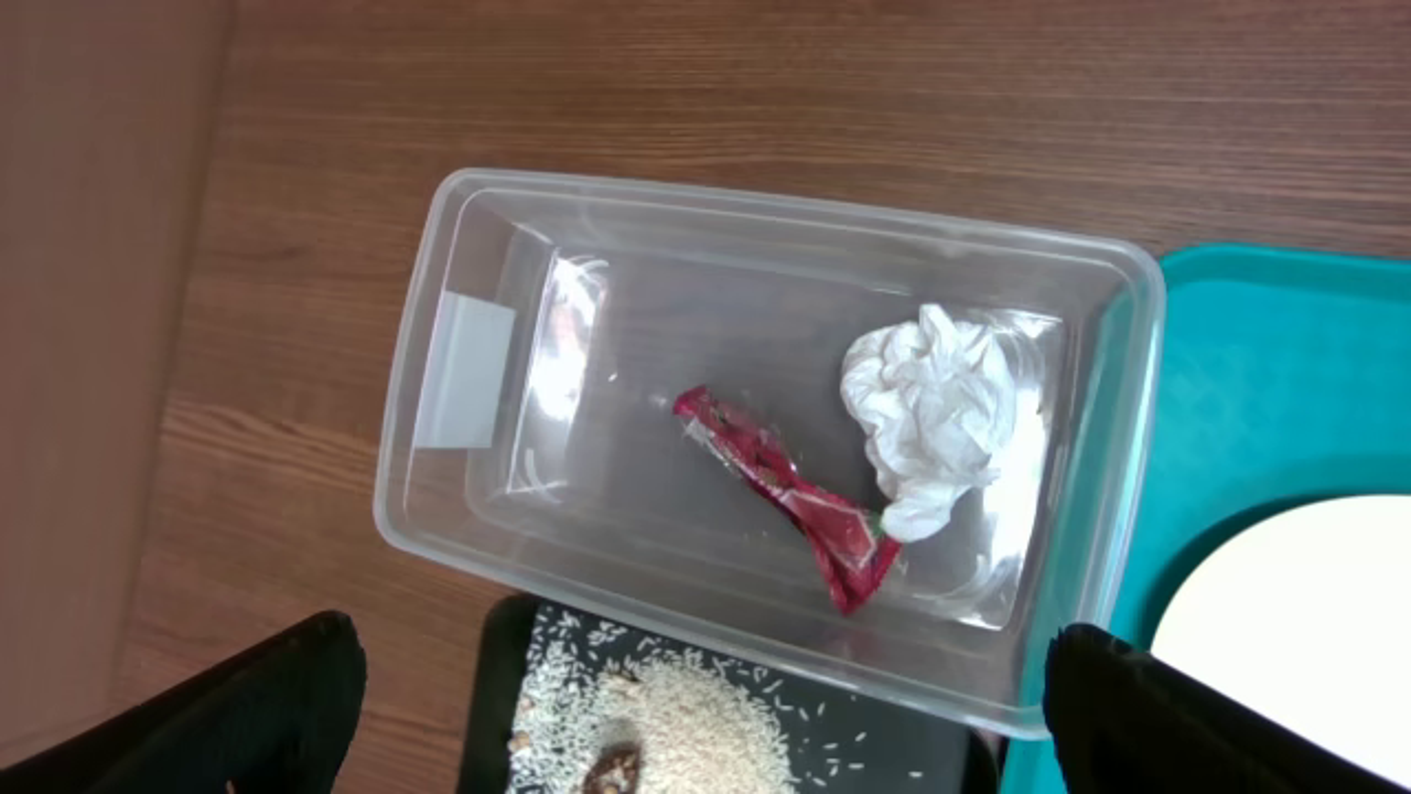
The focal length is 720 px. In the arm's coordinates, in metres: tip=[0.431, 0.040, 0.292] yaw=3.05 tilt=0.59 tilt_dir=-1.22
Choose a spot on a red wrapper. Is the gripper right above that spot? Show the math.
Red wrapper: pixel (854, 552)
Spot straight below the gripper: (855, 506)
Offset right in the picture ~ -0.001 m
Offset up in the picture ~ -0.023 m
Picture right, in the arm's axes = (cos(yaw), sin(yaw)) = (cos(3.05), sin(3.05)) = (-0.996, 0.091)
Picture up, in the arm's axes = (-sin(yaw), cos(yaw)) = (-0.091, -0.996)
Move = offset right * picture right + offset up * picture up = -0.001 * (-0.996, 0.091) + (-0.023) * (-0.091, -0.996) = (0.003, 0.023) m
Goal = tip + move = (0.431, 0.040) + (0.003, 0.023) = (0.434, 0.063) m
Length of the move = sqrt(0.003**2 + 0.023**2) = 0.023 m
Lined up (within 0.02 m)? 0.023 >= 0.02, so no
